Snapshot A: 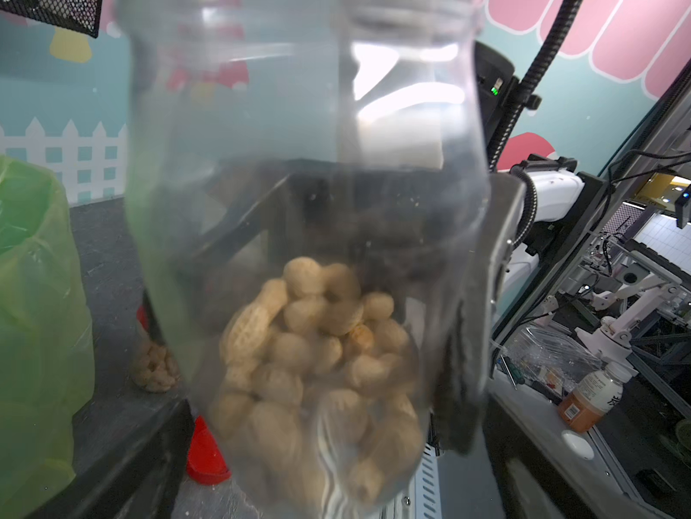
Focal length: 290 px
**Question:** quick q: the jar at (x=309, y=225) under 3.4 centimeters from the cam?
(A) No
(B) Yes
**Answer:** A

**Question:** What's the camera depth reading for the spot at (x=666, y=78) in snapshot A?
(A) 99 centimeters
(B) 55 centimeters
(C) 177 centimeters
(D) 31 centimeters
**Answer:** B

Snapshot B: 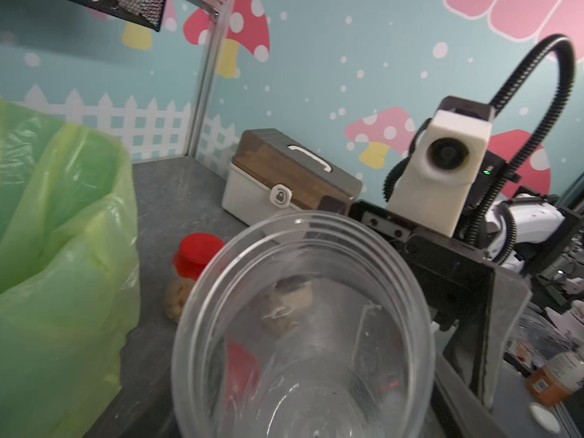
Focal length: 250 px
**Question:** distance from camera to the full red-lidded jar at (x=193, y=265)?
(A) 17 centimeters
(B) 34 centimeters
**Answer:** B

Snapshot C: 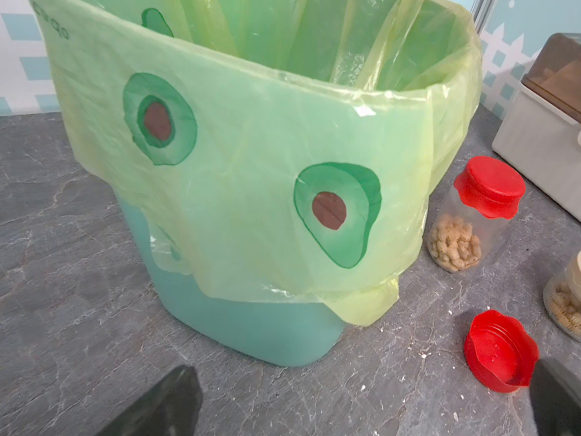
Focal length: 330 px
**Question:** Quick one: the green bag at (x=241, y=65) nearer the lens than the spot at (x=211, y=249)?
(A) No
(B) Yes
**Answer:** B

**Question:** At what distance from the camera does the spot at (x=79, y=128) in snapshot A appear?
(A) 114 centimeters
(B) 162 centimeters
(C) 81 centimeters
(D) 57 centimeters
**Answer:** D

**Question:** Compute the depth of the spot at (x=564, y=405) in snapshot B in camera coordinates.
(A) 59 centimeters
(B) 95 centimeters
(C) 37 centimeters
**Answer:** A

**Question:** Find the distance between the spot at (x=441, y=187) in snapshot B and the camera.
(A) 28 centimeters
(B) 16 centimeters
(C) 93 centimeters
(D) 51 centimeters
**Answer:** B

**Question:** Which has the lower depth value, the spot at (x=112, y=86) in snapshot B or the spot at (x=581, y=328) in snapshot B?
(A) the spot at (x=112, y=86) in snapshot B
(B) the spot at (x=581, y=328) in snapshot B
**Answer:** A

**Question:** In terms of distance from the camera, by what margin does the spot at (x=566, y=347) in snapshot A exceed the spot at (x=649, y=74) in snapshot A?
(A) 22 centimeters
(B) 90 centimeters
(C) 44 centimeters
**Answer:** C

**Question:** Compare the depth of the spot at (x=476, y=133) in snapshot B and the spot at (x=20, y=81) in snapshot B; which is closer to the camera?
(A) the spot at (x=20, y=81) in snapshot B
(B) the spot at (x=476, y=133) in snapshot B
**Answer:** B

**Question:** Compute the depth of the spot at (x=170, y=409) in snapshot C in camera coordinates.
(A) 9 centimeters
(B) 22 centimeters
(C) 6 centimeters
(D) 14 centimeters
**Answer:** A

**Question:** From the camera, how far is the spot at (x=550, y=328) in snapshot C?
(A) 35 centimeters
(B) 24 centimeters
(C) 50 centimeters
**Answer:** A

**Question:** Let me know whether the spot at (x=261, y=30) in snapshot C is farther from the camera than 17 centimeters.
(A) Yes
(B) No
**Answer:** A

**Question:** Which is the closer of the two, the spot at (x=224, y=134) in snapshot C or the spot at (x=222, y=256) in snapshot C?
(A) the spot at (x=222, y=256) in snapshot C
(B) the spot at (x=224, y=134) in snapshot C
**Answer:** B

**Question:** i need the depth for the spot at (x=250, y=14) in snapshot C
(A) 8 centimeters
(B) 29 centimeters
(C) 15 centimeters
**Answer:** B

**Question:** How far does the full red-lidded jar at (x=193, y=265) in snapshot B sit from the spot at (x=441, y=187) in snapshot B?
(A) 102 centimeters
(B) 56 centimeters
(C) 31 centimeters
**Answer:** C

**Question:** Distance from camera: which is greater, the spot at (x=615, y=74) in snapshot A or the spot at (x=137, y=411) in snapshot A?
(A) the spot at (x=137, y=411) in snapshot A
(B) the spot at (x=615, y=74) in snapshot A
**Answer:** B

